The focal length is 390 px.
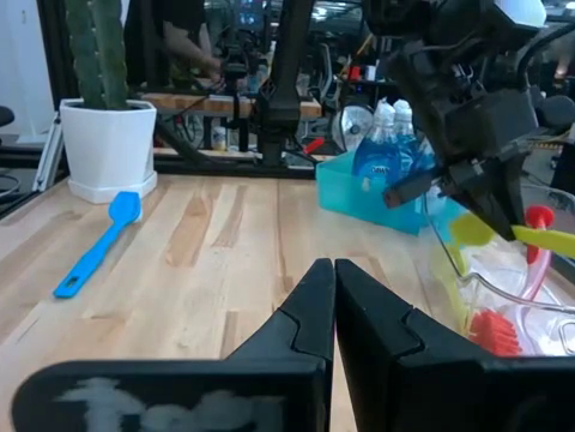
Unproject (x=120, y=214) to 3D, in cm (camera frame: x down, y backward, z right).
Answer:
(-0.2, -52.4, -22.0)

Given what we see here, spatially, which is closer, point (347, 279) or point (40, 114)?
point (347, 279)

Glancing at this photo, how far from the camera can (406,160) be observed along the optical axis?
533mm

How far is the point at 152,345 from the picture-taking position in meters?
0.327

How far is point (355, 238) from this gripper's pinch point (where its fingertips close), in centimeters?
43.0

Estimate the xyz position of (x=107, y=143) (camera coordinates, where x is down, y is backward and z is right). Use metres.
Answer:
(-0.103, -0.563, -0.255)

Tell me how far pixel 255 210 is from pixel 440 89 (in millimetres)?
341

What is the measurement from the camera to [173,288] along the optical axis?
404 millimetres

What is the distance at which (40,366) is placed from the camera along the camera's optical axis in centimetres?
30.1

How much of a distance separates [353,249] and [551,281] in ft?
0.778

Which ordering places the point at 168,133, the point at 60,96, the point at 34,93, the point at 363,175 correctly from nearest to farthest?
the point at 363,175, the point at 60,96, the point at 168,133, the point at 34,93

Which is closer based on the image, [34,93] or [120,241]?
[120,241]

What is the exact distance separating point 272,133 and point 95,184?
1.040 ft

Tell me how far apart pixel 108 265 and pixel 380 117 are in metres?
0.397

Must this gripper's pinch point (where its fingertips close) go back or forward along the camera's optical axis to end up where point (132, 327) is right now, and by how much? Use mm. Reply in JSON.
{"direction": "forward", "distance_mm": 238}

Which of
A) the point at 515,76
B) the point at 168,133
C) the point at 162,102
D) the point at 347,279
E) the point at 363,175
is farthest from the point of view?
the point at 162,102

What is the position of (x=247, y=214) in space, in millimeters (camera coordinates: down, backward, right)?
(-3, -589, -59)

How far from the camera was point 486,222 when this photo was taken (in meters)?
0.364

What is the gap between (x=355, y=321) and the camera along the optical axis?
82 mm

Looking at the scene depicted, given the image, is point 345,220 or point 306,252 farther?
point 345,220

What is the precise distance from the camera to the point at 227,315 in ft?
1.204

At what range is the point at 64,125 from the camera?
570mm

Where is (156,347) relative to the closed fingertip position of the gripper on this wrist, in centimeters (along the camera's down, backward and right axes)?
(8.9, -21.5, -12.3)

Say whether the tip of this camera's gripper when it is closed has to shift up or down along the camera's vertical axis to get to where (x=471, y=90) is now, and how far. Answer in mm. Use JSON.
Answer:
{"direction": "up", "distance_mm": 125}

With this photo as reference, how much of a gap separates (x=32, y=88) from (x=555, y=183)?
445.4 cm

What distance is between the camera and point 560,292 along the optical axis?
0.424 metres

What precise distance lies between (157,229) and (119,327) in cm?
19.9
